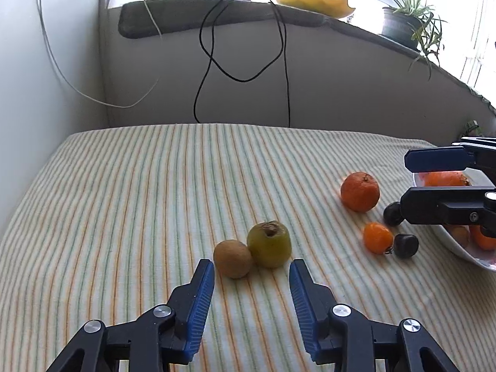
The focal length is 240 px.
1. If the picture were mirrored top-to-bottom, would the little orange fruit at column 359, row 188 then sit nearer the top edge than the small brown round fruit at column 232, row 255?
no
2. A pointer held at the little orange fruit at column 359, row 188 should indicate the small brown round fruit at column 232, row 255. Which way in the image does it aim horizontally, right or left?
left
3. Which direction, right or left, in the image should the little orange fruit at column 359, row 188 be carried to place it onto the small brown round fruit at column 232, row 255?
left
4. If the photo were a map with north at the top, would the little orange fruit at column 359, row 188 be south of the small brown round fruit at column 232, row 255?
no
